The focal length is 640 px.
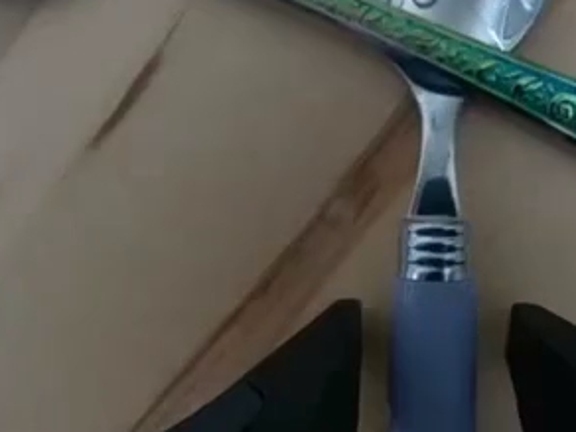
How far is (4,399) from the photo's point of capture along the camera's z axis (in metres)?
0.114

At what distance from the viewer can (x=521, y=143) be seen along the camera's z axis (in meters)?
0.093

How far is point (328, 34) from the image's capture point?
9.9 cm

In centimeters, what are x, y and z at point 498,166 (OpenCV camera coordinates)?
(3.2, -0.8, 9.4)

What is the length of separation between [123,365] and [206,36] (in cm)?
5.5

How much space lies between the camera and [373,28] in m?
0.092

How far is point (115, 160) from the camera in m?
0.108

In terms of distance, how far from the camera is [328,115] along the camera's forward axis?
0.330ft

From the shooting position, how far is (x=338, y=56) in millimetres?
99

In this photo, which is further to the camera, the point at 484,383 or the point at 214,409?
the point at 484,383

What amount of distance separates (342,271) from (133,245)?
0.112ft

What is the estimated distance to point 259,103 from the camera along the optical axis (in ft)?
0.337

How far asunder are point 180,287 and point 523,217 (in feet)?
0.183

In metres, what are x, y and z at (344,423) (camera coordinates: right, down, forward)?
(0.008, 0.027, 0.083)

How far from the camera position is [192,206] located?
0.347ft

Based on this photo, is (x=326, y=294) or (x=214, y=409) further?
(x=326, y=294)

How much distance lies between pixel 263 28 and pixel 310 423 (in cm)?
6.3

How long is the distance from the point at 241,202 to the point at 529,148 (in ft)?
0.150

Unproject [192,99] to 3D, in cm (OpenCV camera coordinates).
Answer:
(-1.5, -1.8, 10.5)
